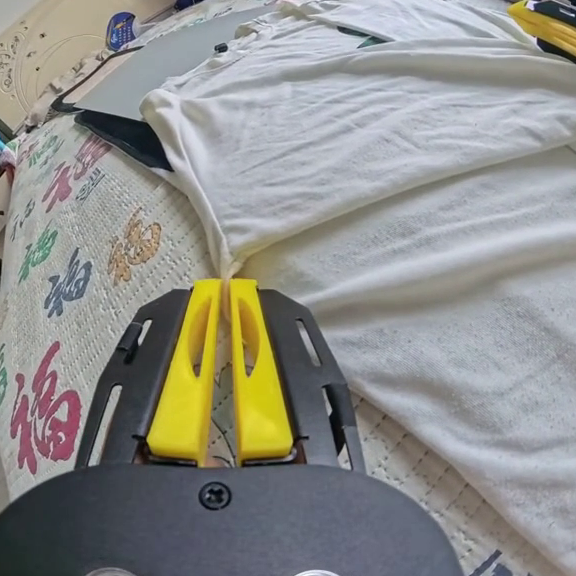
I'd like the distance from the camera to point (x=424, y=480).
About 12.7 cm.
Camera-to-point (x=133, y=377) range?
About 7.0 cm.
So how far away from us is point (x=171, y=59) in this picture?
About 52.8 cm.
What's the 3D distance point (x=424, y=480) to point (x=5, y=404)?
About 43.8 cm.
